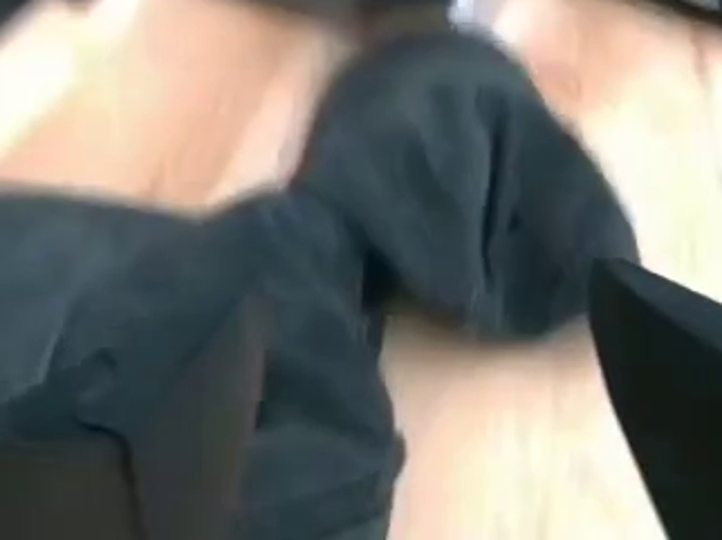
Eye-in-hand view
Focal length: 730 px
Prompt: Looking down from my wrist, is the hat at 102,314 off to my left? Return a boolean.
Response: true

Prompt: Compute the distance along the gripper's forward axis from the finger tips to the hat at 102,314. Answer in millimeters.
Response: 117 mm along the approach axis.

